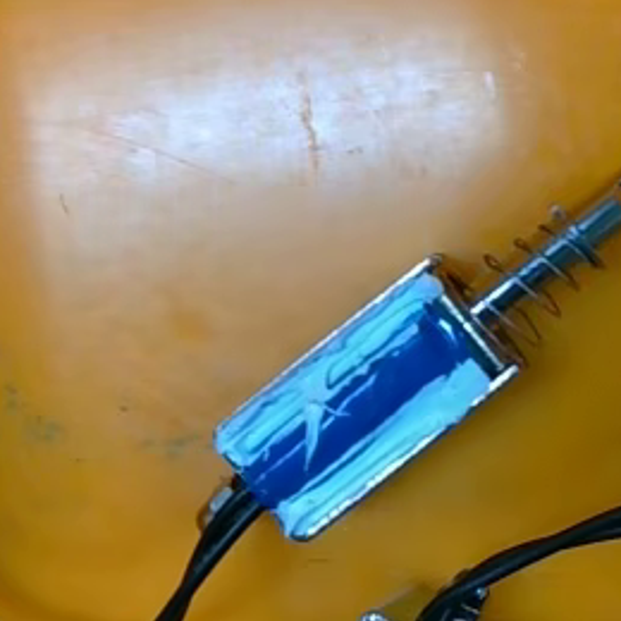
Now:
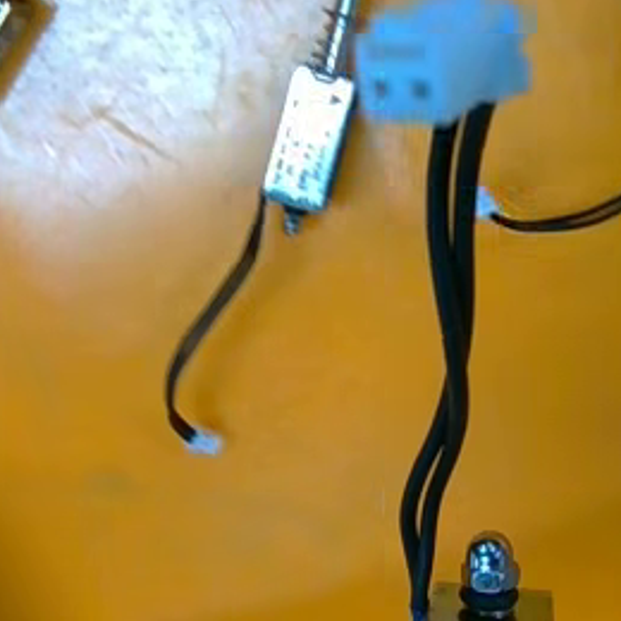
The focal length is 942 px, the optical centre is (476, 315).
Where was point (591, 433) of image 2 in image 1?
out of view
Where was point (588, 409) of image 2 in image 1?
out of view
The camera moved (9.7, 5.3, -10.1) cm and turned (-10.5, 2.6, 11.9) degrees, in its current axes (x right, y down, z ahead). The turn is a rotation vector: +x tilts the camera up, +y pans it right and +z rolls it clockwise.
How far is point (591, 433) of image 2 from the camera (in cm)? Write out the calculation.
Match in image 1: out of view, so can't triangulate
Depth ≈ 23.8 cm
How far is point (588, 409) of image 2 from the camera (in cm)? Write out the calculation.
Match in image 1: out of view, so can't triangulate
Depth ≈ 23.6 cm
